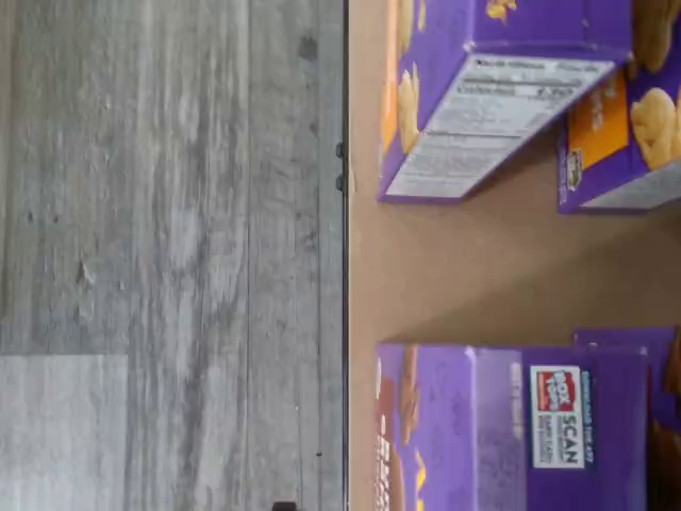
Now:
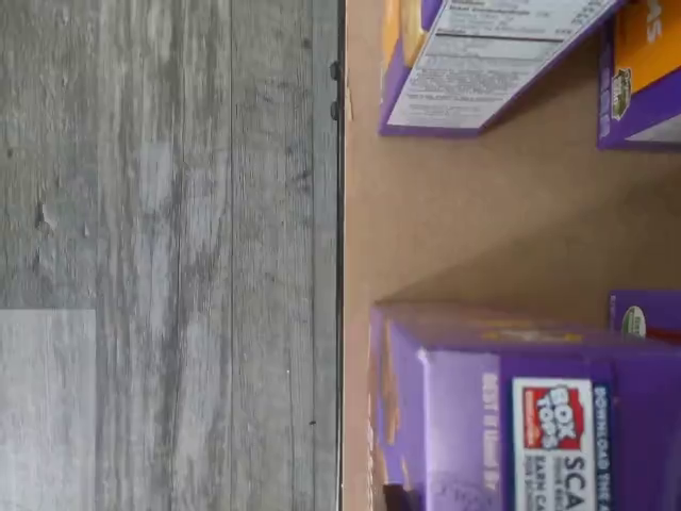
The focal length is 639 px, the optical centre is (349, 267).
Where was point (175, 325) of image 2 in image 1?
[197, 367]
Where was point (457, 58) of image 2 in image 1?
[442, 147]
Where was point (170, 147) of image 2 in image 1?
[196, 213]
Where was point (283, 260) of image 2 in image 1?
[293, 309]
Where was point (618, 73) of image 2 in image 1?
[572, 153]
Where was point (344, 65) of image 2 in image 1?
[348, 147]
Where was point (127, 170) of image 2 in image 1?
[158, 233]
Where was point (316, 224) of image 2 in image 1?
[322, 278]
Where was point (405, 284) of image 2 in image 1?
[402, 327]
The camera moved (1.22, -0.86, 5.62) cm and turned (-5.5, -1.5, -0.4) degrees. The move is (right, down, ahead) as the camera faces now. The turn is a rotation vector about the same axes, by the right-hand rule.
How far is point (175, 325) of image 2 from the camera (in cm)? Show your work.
In image 1: (197, 367)
Lens distortion: small
Corrected for the turn = (197, 367) rotated by (5.5, 1.5, 0.4) degrees = (216, 304)
Shift in x = 216 - 175 = 41 px
Pixels from centre = 216 - 349 = -133 px
Depth = (focal length * move right - pixels from centre * move ahead) / shift = (639 * 1.22 - (-133) * 5.62) / 41 = (779.58 - (-747.46)) / 41 = 1527.04 / 41 = 37.2 cm
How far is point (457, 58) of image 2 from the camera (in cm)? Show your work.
In image 1: (442, 147)
Lens distortion: small
Corrected for the turn = (442, 147) rotated by (5.5, 1.5, 0.4) degrees = (463, 82)
Shift in y = 82 - 58 = 24 px
Pixels from centre = 82 - 267 = -185 px
Depth = (focal length * move down - pixels from centre * move ahead) / shift = (639 * (-0.86) - (-185) * 5.62) / 24 = (-549.54 - (-1039.7)) / 24 = 490.16 / 24 = 20.4 cm
